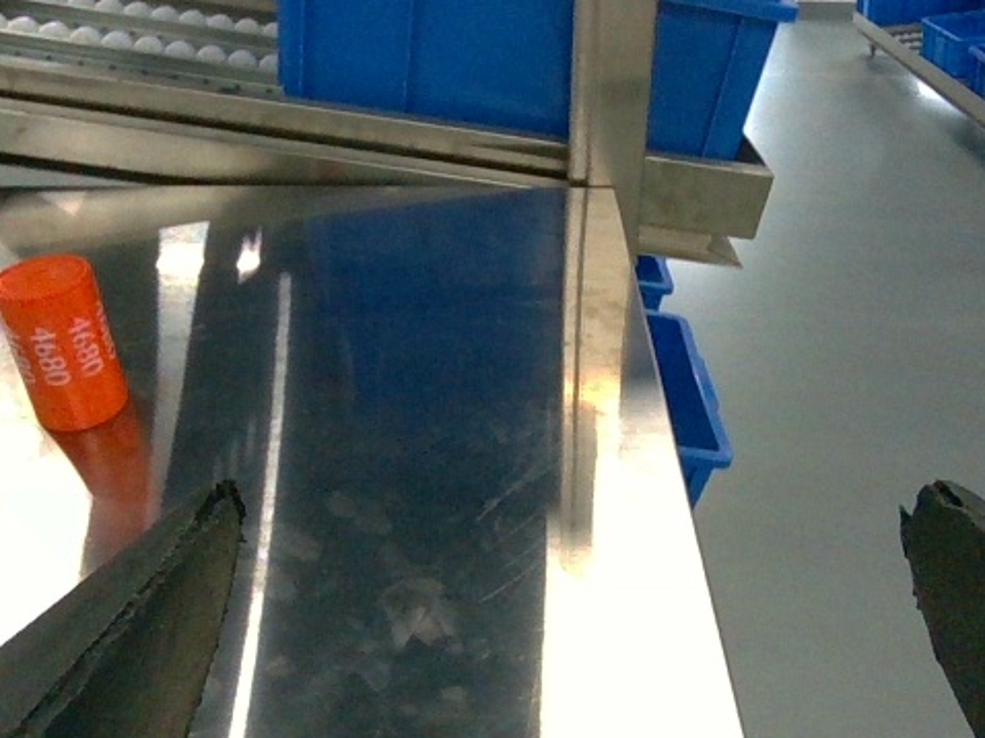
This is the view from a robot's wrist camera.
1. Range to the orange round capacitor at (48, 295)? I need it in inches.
The orange round capacitor at (48, 295) sits about 15.5 in away.
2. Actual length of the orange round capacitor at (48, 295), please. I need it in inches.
Estimated 3.6 in.
